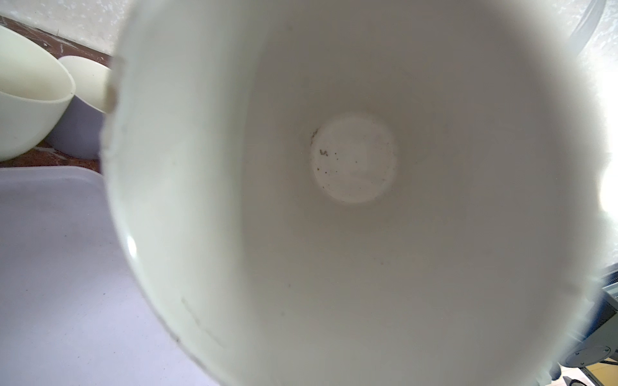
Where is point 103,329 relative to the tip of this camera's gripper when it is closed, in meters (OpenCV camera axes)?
(-0.201, 0.076, 0.120)

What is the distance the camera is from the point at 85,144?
26.7cm

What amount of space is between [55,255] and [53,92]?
0.152 meters

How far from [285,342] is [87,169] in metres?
0.346

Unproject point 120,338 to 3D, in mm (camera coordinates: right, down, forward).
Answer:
(-190, 139, 221)

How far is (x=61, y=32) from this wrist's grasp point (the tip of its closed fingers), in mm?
603

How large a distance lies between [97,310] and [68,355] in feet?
0.118

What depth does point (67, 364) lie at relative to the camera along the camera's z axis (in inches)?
7.31

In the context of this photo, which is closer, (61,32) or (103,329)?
(103,329)

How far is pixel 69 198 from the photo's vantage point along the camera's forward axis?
0.249 metres

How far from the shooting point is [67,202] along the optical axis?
24.5cm

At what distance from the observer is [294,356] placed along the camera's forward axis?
6.5 cm

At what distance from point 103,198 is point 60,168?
5.0 centimetres

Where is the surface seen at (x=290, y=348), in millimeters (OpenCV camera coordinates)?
(-5, 45, 67)

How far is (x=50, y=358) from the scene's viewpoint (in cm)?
18.1

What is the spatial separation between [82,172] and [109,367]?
0.209 metres

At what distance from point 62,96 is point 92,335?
0.217m

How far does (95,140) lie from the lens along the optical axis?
0.268 m

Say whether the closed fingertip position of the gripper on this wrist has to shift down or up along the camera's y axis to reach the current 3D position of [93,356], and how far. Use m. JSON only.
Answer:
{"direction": "down", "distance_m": 0.091}

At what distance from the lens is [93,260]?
0.236 m

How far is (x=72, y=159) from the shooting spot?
0.901 feet

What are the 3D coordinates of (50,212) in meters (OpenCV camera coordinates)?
(-0.273, 0.020, 0.230)
